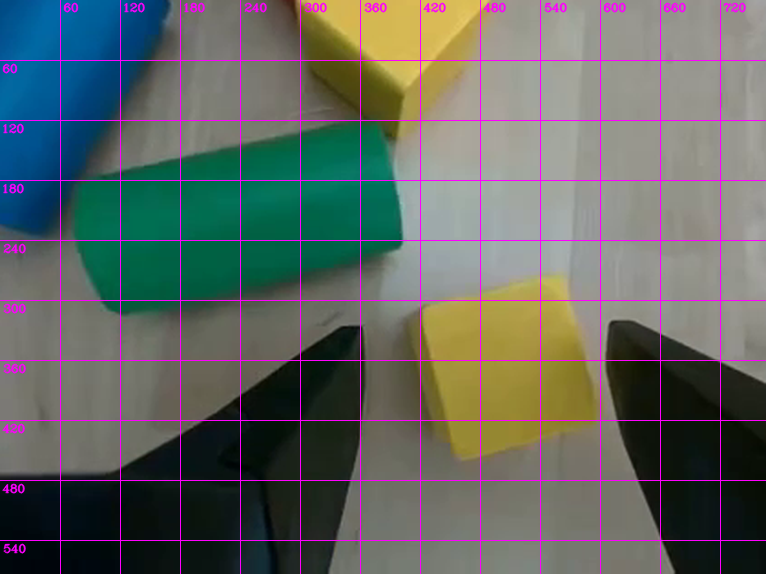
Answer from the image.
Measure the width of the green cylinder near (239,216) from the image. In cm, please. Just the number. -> 2.9
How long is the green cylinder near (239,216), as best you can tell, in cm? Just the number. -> 6.0
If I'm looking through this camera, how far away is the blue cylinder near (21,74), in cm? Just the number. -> 11.4
